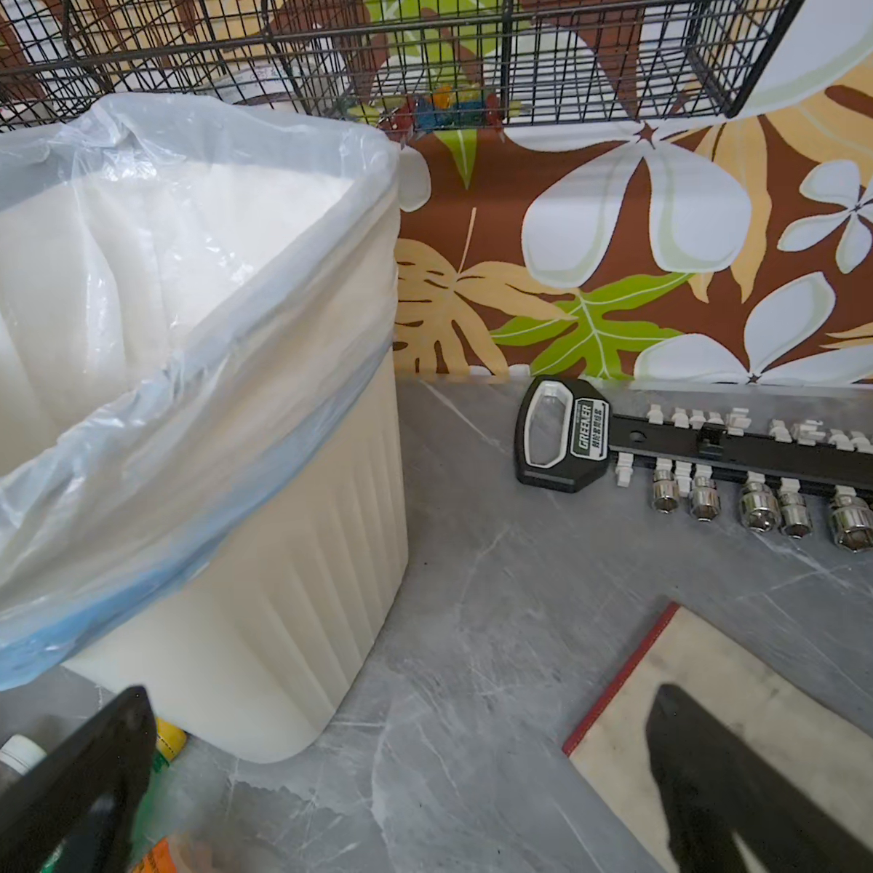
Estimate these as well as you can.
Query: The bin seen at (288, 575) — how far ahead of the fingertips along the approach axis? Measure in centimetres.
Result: Something like 10.2 cm.
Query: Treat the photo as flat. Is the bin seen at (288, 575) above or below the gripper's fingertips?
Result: The bin seen at (288, 575) appears above the gripper's fingertips in the photo.
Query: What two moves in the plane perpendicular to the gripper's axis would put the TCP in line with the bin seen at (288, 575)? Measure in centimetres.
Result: The alignment correction needed for the bin seen at (288, 575) in the gripper's own frame is 4.4 cm to the left and 5.8 cm down.
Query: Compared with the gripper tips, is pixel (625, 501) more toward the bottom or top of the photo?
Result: Pixel (625, 501) is nearer the top of the photo than the gripper tips.
